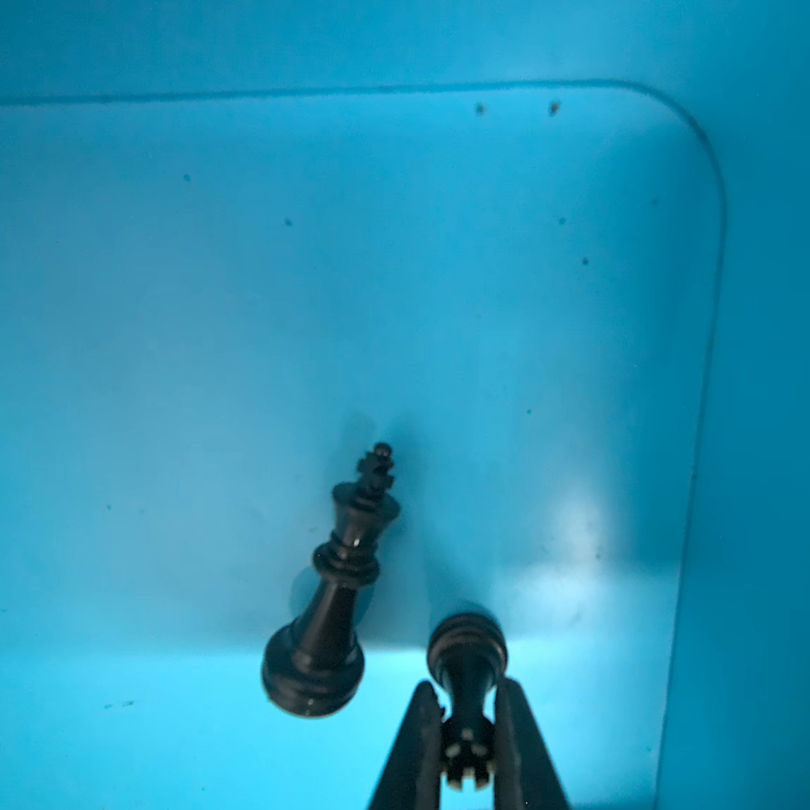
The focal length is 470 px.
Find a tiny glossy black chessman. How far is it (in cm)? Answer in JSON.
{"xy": [311, 660], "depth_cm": 8.9}
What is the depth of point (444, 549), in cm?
9.9
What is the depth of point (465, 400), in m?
0.09
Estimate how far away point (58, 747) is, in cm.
11.0
